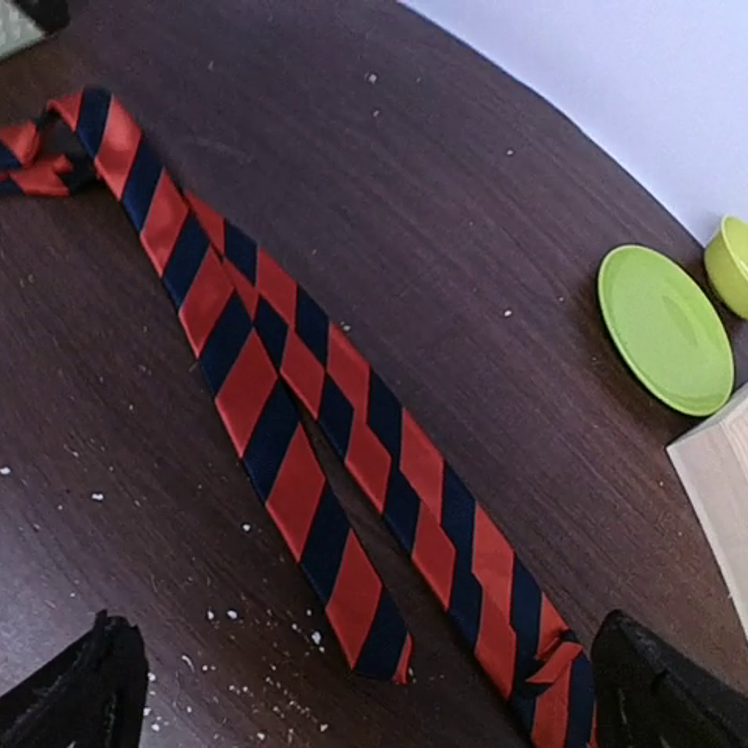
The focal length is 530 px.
Which horizontal direction does the green plate at (667, 331) take toward the fabric at (273, 354) in this image, right or left?
Left.

Would a 3 inches forward shift leave the gripper's fingertips short of the fabric at (273, 354)?
Yes.

